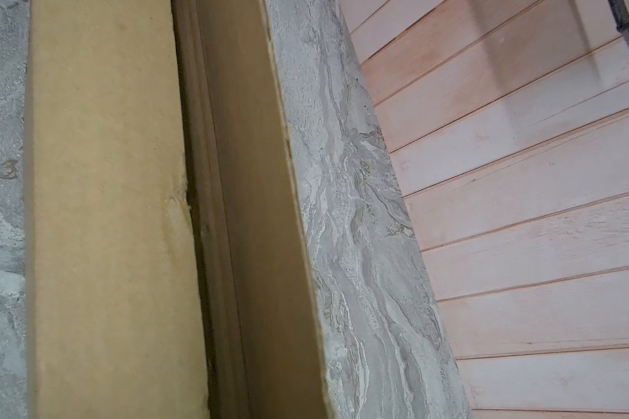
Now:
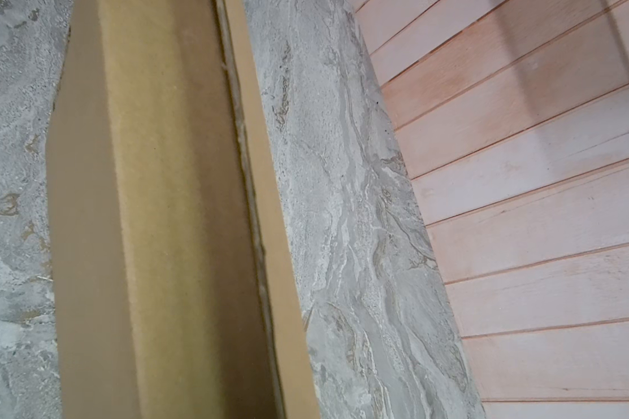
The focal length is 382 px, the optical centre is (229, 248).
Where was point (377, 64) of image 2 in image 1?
[357, 42]
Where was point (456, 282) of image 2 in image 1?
[431, 249]
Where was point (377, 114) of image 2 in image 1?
[356, 90]
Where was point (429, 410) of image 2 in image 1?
[404, 365]
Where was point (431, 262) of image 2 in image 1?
[408, 230]
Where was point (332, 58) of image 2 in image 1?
[312, 36]
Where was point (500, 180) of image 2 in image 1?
[471, 151]
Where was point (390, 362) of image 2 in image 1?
[366, 320]
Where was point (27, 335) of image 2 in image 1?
[28, 284]
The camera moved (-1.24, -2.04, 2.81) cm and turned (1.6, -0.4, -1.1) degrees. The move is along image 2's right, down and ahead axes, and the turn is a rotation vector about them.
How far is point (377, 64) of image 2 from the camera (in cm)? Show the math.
Match in image 1: (357, 42)
Lens distortion: small, but non-square pixels can throw off triangulation
Depth: about 56.0 cm
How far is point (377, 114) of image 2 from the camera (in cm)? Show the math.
Match in image 1: (356, 90)
Lens distortion: small, but non-square pixels can throw off triangulation
Depth: about 52.5 cm
